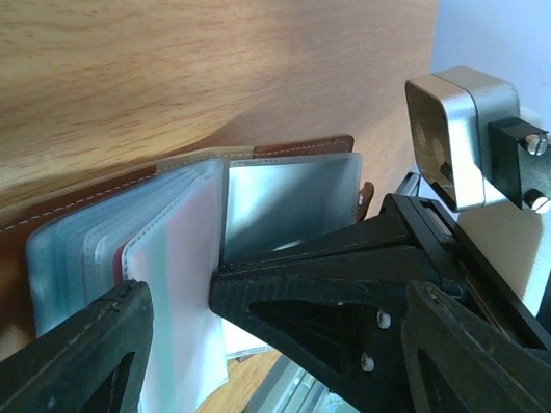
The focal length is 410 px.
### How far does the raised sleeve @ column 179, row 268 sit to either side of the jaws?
Left 1.2 inches.

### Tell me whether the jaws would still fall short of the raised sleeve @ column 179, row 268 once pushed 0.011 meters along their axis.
Yes.

